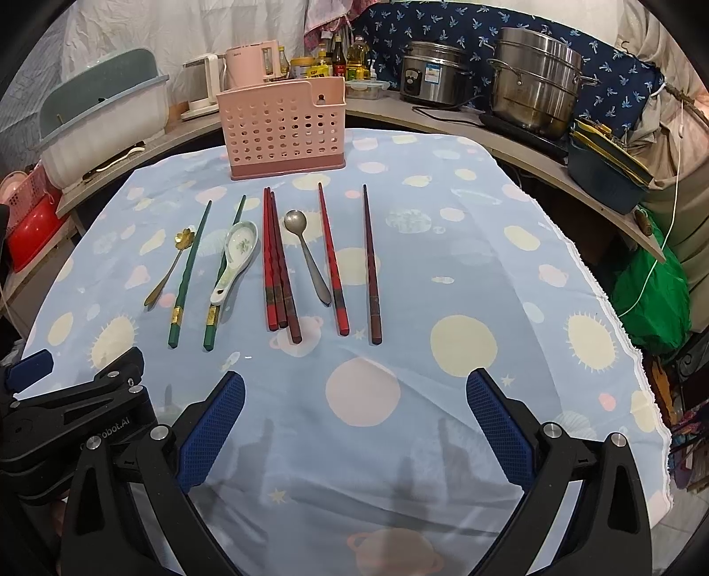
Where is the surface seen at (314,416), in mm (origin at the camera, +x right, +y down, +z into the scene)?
(-26, 74, 159)

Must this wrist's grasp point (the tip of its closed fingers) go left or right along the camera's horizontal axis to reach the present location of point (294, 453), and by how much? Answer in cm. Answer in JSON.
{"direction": "left", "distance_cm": 3.8}

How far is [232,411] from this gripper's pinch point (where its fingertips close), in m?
0.062

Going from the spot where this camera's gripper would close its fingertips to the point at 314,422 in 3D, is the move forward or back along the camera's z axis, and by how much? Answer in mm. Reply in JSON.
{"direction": "forward", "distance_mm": 28}

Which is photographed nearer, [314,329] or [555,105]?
[314,329]

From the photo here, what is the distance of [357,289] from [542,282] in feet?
0.607

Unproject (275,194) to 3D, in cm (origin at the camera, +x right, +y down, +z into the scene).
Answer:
(-10.9, -14.0, 34.2)

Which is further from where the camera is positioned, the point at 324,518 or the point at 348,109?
the point at 348,109

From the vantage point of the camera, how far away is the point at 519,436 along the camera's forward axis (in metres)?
0.065

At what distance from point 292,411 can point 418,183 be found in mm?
326

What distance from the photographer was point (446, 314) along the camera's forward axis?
0.211 metres

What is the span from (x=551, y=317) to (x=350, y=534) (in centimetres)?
23.1

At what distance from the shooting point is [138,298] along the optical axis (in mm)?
219

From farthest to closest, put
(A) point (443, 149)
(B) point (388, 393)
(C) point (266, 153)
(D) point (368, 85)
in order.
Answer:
(D) point (368, 85) → (A) point (443, 149) → (C) point (266, 153) → (B) point (388, 393)

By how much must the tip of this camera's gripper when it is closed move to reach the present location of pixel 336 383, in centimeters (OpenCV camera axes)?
(-1.4, 2.0, 4.6)

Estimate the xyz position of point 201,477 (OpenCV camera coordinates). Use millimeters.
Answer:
(-49, 57, 63)

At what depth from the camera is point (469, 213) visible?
0.306m

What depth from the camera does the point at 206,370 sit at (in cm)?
17.9

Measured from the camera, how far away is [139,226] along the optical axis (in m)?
0.304

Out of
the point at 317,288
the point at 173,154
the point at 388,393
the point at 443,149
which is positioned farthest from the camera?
the point at 173,154

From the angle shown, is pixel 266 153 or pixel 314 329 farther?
pixel 266 153

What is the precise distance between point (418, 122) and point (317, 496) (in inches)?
29.31

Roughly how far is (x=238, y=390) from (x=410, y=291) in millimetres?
163

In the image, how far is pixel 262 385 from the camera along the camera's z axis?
6.85 inches

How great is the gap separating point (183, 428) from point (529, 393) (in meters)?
0.201

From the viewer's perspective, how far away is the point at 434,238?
0.274m

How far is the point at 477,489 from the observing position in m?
0.121
